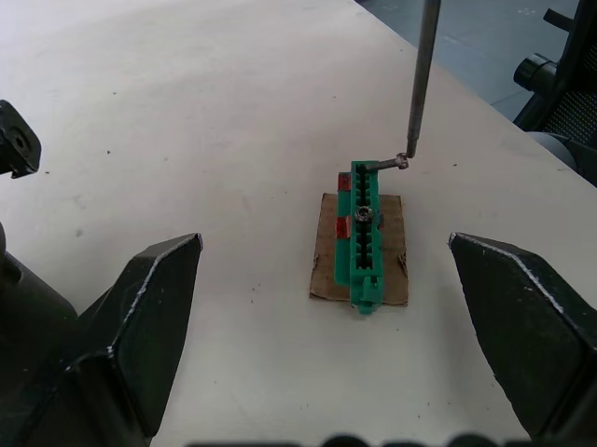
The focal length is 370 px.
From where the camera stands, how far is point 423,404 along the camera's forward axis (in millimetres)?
85

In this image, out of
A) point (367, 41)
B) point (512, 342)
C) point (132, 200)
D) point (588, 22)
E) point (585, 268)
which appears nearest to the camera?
point (512, 342)

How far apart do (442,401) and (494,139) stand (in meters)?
0.101

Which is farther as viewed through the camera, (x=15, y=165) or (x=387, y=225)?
(x=387, y=225)

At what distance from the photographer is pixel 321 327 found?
100 mm

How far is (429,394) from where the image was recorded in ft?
0.284

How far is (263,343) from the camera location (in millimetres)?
99

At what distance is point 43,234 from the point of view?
133mm

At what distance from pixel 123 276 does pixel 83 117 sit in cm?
14.1

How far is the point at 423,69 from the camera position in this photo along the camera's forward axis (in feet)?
0.267

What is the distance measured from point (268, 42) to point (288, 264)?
15.1 centimetres

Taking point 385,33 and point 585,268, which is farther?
point 385,33

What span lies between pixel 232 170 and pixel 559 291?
11.1 centimetres

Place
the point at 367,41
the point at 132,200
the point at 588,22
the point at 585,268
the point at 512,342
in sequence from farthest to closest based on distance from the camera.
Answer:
1. the point at 588,22
2. the point at 367,41
3. the point at 132,200
4. the point at 585,268
5. the point at 512,342

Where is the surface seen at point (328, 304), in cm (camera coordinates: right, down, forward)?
(1.0, 2.4, 10.4)

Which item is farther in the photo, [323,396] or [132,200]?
[132,200]

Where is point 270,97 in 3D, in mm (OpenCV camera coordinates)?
(-11, -58, 174)

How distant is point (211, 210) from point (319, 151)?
0.158ft

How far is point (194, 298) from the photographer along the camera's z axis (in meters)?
0.110

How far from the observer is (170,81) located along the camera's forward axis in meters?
0.193

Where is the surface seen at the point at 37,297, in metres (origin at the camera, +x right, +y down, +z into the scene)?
(-0.064, 0.019, 0.092)

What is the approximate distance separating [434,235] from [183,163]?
9.9 cm

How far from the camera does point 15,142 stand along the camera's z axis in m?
0.073
